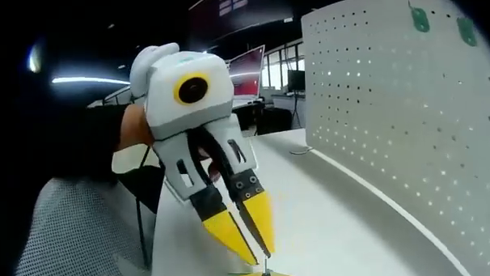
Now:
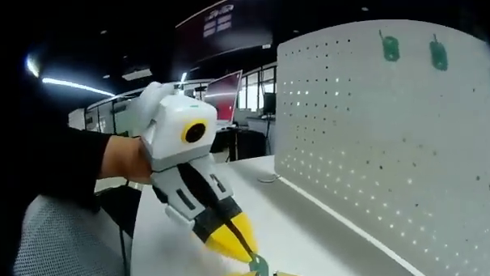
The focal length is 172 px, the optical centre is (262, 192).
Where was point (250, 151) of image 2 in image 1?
[277, 128]
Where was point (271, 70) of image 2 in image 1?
[294, 48]
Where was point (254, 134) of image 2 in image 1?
[280, 111]
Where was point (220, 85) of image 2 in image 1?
[242, 62]
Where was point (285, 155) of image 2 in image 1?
[317, 127]
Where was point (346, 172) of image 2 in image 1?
[383, 143]
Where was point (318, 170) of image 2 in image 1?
[353, 140]
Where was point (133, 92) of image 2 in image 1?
hidden
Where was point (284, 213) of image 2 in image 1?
[319, 185]
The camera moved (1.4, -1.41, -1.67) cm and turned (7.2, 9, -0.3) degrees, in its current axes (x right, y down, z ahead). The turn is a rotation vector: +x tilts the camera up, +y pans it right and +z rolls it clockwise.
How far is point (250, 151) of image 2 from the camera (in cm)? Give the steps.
Same point in image 1: (277, 128)
Lens distortion: small
With the camera's turn undone = (277, 128) rotated by (-7.2, -9, 0.3) degrees = (250, 152)
Parallax in y = 152 - 151 = 1 px, too small to triangulate
Depth ≈ 275.0 cm
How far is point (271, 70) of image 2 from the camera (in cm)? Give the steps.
Same point in image 1: (294, 48)
Lens distortion: too large to triangulate
Depth ≈ 413.0 cm
